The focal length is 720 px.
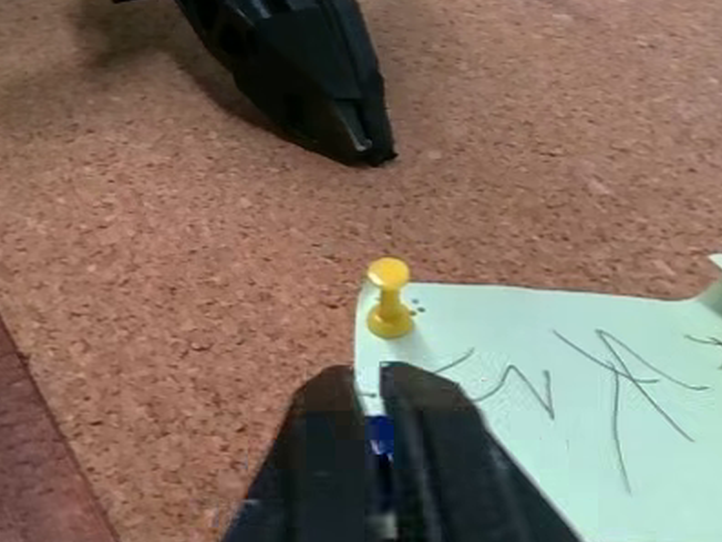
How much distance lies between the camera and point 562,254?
143mm

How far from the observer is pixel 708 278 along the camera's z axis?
14.1 cm

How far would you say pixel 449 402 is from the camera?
86 mm

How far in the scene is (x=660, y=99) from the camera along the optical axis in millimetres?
189

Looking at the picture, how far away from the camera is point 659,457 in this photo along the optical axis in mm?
105

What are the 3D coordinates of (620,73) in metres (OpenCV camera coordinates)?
(0.067, -0.051, 0.197)

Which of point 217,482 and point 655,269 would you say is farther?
point 655,269

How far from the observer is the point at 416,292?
132 mm

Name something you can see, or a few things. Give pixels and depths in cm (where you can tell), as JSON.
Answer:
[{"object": "tiny yellow pushpin", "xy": [389, 300], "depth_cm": 11.8}, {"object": "tiny blue plastic-headed pushpin", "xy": [374, 435]}]

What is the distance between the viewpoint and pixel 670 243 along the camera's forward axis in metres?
0.148

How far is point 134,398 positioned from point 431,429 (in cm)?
5.3

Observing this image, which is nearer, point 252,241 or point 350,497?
point 350,497

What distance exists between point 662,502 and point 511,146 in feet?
0.302

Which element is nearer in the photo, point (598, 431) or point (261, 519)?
point (261, 519)

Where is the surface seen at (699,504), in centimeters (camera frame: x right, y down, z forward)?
(4.6, 3.2, 10.0)

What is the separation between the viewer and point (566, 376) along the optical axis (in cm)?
11.6

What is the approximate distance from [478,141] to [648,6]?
9.9 centimetres

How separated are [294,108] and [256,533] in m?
0.112
